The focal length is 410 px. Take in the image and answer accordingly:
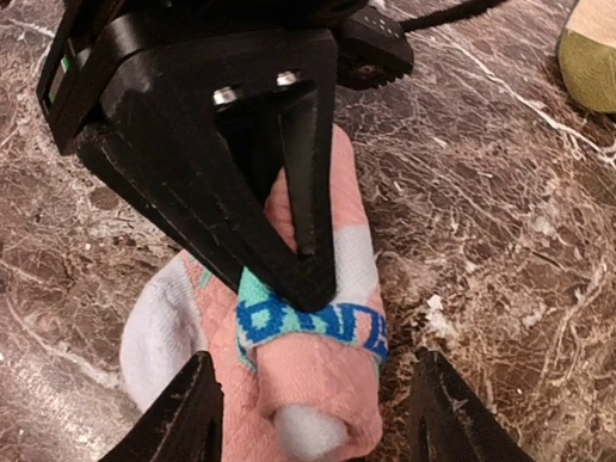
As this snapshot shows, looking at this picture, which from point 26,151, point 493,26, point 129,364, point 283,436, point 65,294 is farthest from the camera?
point 493,26

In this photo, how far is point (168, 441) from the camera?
0.165ft

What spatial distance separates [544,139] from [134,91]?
0.744 feet

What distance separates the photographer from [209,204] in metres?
0.091

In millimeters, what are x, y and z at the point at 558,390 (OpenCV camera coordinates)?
(106, 69, 143)

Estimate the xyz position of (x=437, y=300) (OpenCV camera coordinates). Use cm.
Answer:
(5.3, 2.9, 16.1)

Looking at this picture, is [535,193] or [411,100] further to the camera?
[411,100]

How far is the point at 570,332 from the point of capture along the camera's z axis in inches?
6.14

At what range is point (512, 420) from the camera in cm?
13.7

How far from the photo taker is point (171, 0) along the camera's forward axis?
0.248ft

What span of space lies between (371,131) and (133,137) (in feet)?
0.470

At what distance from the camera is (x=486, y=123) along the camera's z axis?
8.41 inches

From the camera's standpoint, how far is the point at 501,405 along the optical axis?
0.141m

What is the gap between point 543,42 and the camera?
26.9 centimetres

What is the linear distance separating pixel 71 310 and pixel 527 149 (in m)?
0.243

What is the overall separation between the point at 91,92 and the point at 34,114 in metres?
0.163

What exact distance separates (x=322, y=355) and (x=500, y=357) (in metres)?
0.090

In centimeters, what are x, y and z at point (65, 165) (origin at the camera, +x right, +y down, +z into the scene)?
(-12.4, -3.3, 18.2)

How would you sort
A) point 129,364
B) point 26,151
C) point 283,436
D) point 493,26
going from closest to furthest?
point 283,436 → point 129,364 → point 26,151 → point 493,26

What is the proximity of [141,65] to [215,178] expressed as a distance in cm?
2.9

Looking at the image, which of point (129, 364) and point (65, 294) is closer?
point (129, 364)

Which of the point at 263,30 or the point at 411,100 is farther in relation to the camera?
the point at 411,100

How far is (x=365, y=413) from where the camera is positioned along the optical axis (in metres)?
0.106
